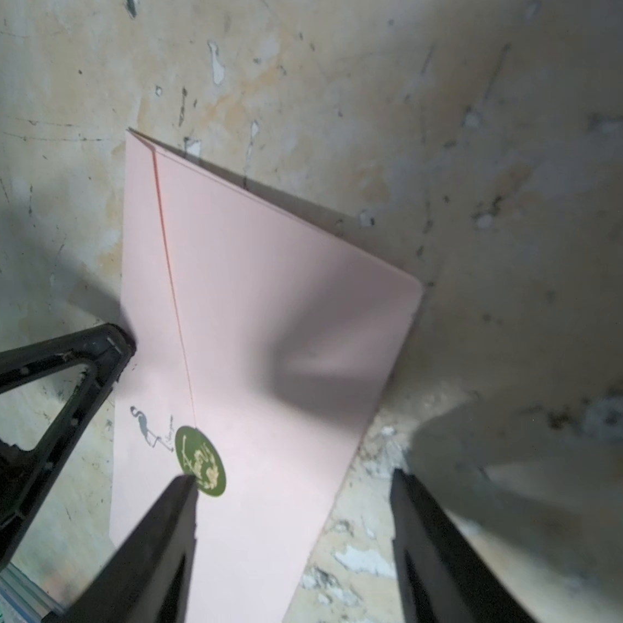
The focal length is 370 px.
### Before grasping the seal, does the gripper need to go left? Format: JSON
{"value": true}

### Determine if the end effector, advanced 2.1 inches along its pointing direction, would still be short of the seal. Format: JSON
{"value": false}

